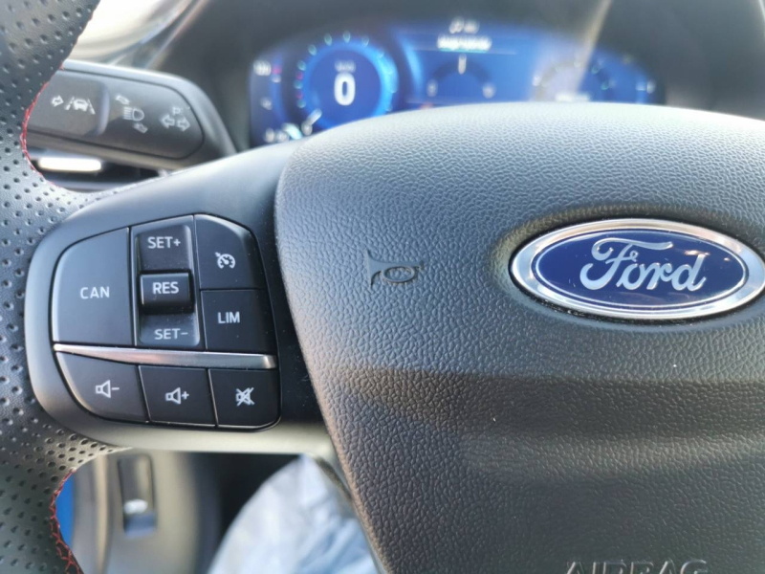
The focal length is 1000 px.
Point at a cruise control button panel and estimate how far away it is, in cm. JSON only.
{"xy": [167, 326], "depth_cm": 33.7}
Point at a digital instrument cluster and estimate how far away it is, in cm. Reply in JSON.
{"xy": [427, 73], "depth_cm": 62.5}
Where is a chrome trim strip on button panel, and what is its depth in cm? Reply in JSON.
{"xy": [170, 358], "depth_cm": 33.4}
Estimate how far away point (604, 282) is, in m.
0.33
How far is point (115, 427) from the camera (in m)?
0.34
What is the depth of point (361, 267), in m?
0.34
